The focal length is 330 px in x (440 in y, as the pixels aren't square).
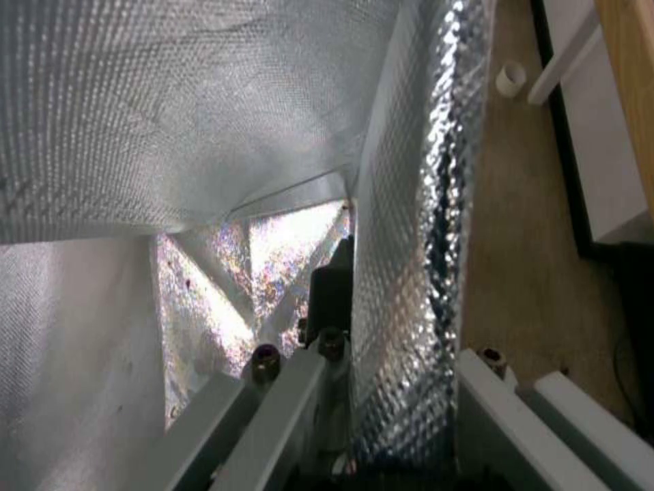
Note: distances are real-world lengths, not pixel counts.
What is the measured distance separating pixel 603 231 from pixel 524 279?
24.0cm

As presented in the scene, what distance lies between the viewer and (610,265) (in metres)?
1.005

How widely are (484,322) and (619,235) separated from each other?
1.411 ft

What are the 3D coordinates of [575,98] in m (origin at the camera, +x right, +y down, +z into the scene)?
(0.811, -0.360, 1.072)

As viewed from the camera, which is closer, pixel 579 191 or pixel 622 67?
pixel 622 67

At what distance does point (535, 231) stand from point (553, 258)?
0.077m

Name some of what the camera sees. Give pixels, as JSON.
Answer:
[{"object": "foil wall", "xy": [402, 226]}]

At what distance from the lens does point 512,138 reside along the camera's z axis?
112.0cm

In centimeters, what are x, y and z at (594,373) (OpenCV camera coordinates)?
(73.3, 26.4, 90.2)

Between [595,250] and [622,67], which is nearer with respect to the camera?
[622,67]

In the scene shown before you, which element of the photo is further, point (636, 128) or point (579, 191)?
point (579, 191)

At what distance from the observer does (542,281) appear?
972 millimetres

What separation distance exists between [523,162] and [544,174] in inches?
2.81

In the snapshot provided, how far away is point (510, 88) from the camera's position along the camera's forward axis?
1141 mm

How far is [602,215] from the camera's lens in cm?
94.9

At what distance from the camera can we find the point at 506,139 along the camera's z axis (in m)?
1.115

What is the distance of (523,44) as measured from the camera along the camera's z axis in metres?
1.263

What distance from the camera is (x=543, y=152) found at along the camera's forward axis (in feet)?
3.649
